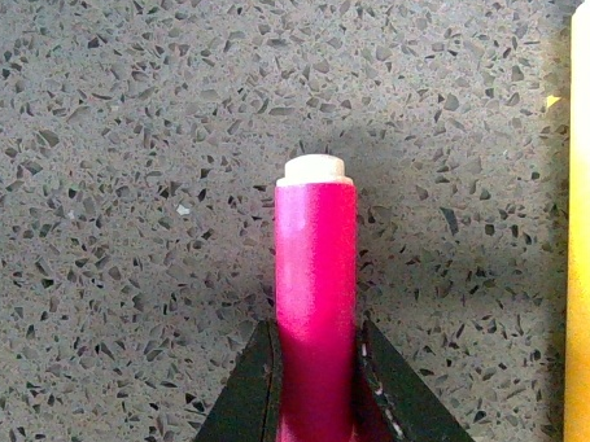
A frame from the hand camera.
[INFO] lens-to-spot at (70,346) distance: 3.9 in
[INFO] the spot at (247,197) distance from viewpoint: 4.0 in
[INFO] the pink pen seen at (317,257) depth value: 3.5 in
